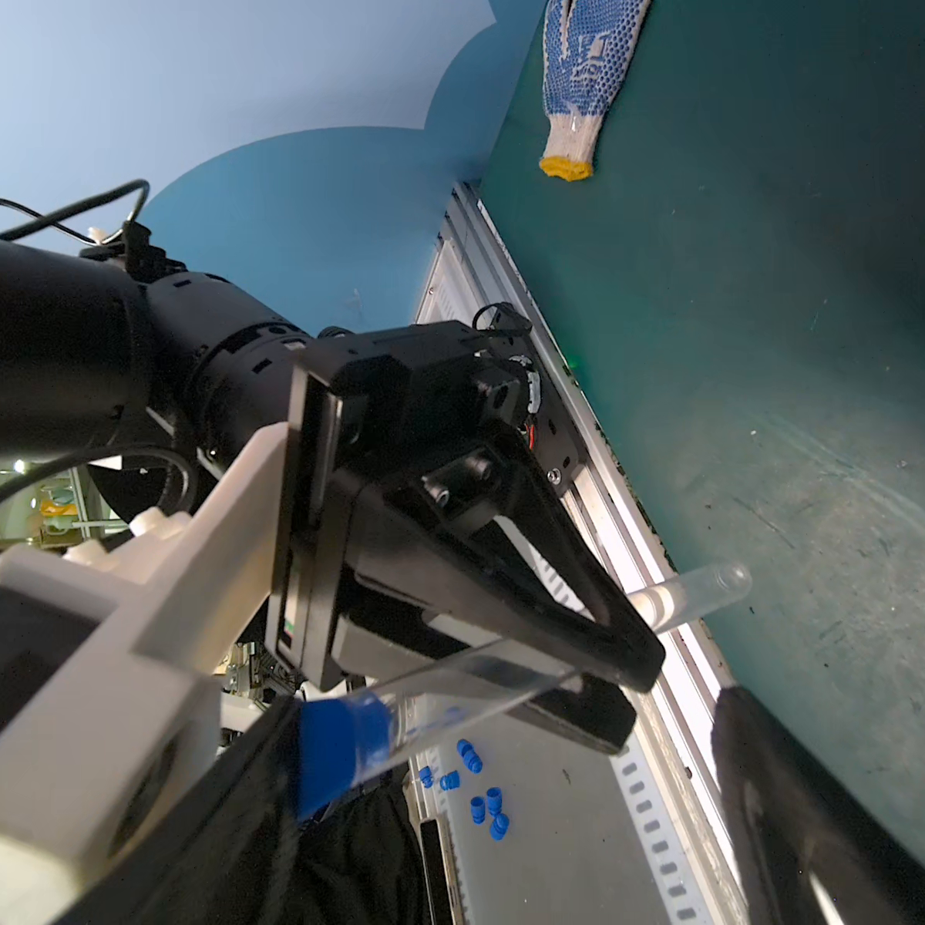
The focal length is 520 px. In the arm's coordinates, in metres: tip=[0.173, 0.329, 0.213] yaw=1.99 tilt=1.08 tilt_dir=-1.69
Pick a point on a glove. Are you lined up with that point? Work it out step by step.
Glove: at (585, 36)
Going straight down, the gripper lands at: (504, 728)
Error right in the picture ~ -0.216 m (measured in the arm's xy plane; from this camera angle, the point appears right of the landing spot)
Error up in the picture ~ 0.331 m
Picture right, in the arm's axes = (cos(yaw), sin(yaw)) = (cos(1.99), sin(1.99)) = (-0.407, 0.913)
Picture up, in the arm's axes = (-sin(yaw), cos(yaw)) = (-0.913, -0.407)
Move = error right * picture right + error up * picture up = -0.216 * (-0.407, 0.913) + 0.331 * (-0.913, -0.407) = (-0.214, -0.332) m
Target = tip + move = (0.173, 0.329) + (-0.214, -0.332) = (-0.041, -0.003) m
Distance to move = sqrt((-0.214)**2 + (-0.332)**2) = 0.395 m
Lined up (within 0.02 m)? 0.395 >= 0.02, so no
